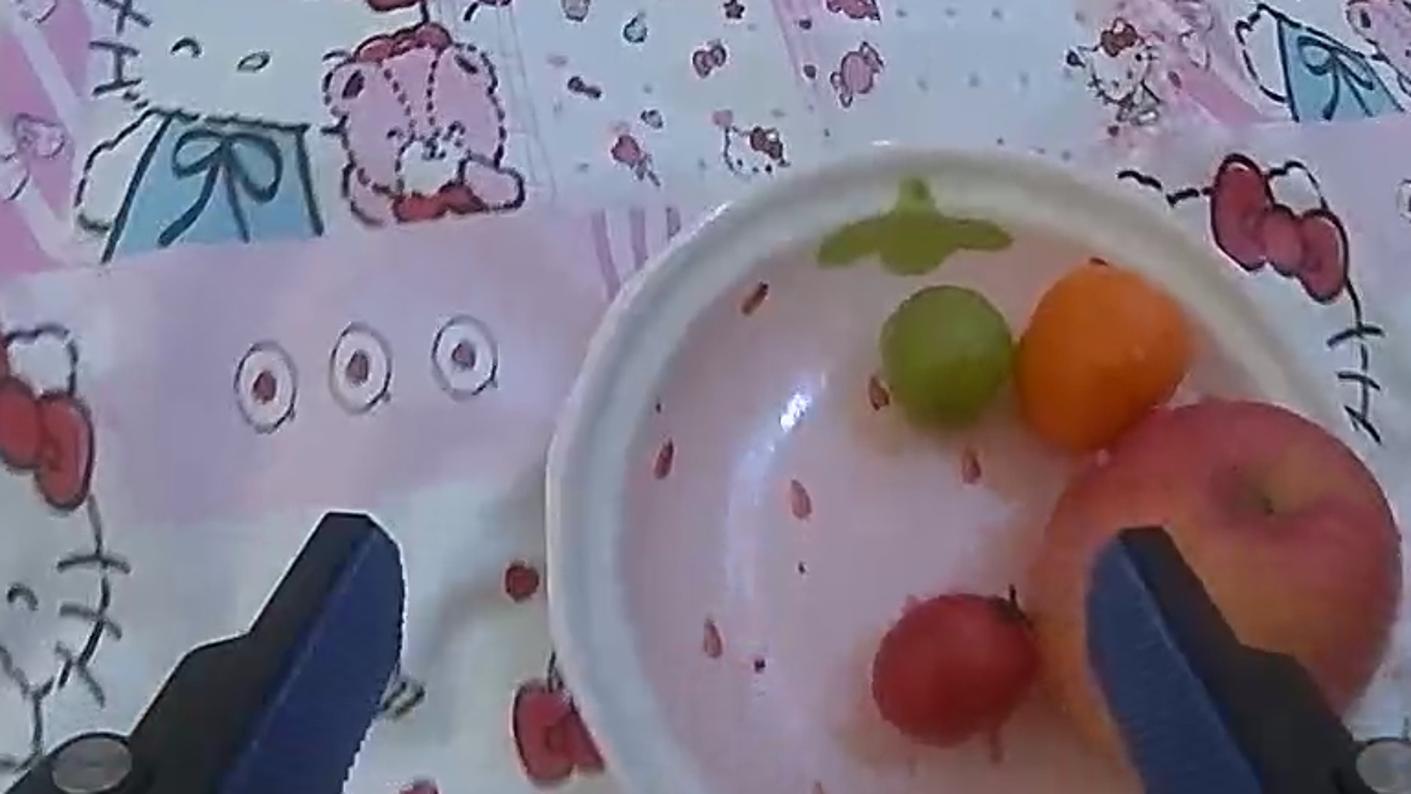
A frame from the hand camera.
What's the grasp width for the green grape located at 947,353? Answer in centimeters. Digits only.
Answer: 3
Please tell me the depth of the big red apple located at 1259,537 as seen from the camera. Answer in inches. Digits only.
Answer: 7
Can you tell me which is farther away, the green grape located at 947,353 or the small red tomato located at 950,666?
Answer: green grape
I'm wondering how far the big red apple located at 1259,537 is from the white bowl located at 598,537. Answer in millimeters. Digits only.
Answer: 128
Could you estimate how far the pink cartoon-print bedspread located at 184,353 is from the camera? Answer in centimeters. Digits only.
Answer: 22
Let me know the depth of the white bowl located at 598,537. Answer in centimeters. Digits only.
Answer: 22
